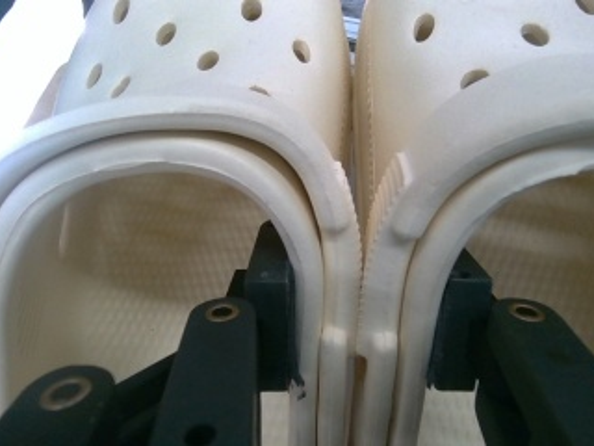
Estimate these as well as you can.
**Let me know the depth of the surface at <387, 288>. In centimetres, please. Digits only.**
7.6

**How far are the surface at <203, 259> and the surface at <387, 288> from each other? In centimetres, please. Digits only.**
11.9

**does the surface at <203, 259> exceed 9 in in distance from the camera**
no

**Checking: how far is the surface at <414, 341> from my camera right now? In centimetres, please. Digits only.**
7.7

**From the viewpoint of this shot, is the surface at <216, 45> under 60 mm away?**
no

